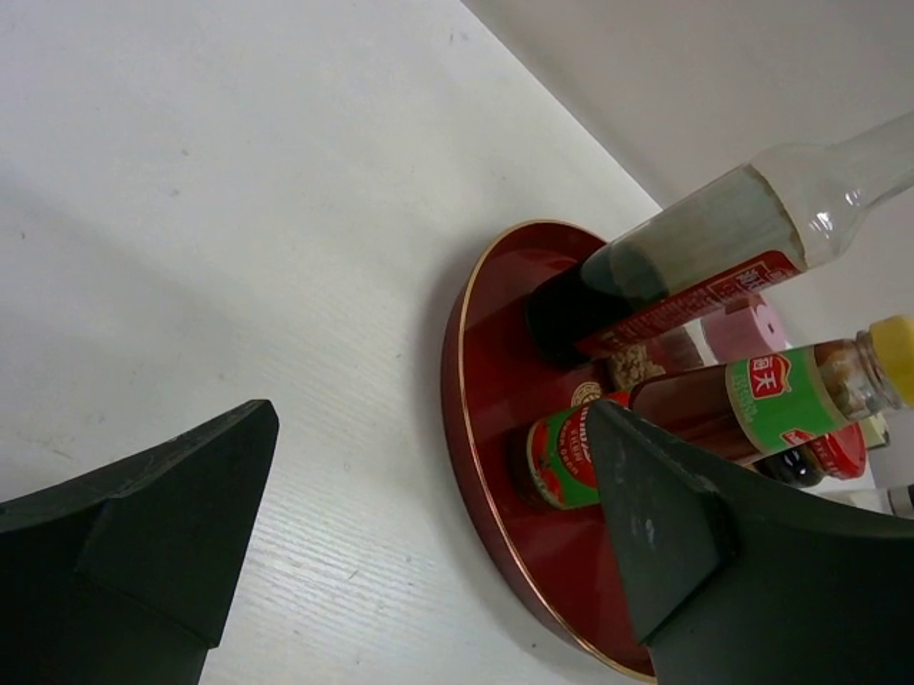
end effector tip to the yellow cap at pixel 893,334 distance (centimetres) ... 17.0
